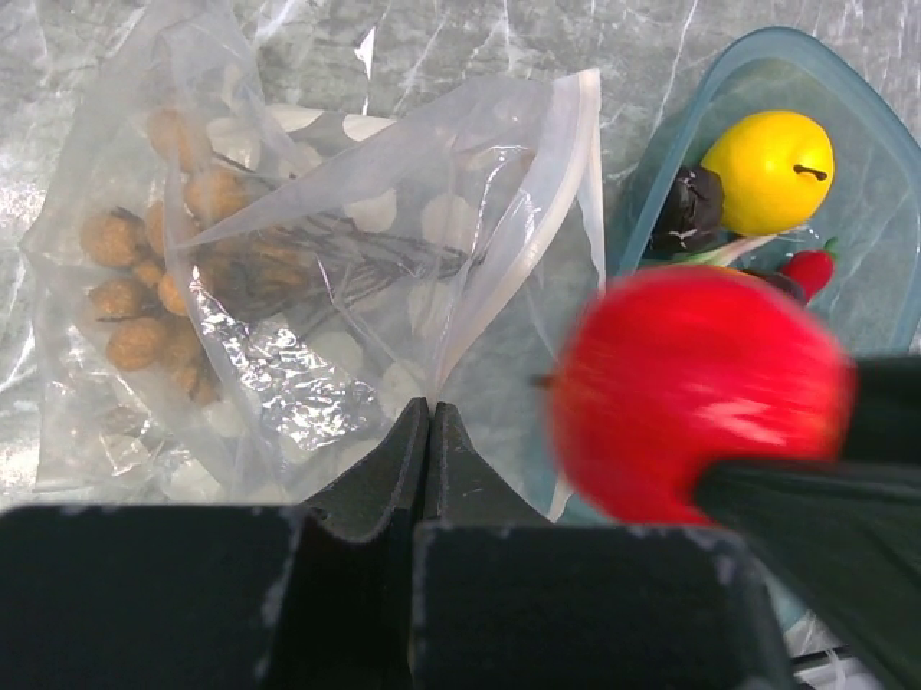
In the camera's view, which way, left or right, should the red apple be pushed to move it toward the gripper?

left

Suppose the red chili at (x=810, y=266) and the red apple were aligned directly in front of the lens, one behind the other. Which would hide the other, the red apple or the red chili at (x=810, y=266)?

the red apple

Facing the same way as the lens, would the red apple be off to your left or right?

right

